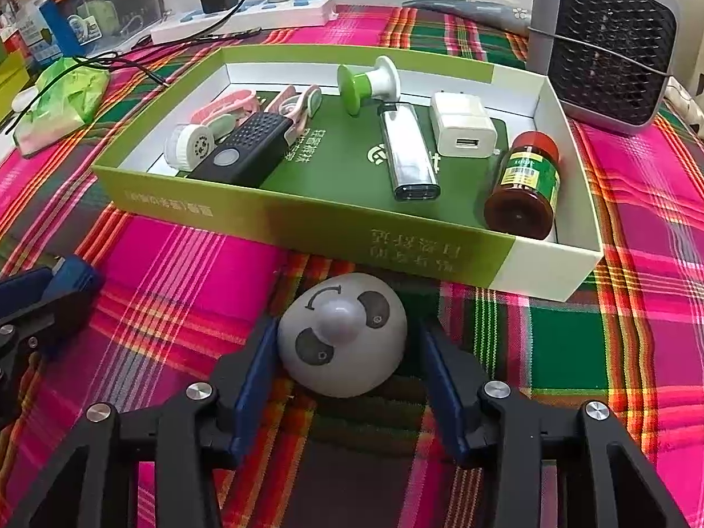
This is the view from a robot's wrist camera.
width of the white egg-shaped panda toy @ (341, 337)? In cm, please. 4.4 cm.
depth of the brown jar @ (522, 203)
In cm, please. 12.7 cm.
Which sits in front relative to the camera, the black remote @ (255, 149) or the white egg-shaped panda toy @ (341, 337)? The white egg-shaped panda toy.
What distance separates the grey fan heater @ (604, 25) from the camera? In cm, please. 14.9 cm.
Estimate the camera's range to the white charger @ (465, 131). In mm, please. 171 mm.
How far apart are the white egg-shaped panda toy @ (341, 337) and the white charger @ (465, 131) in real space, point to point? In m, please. 0.126 m.
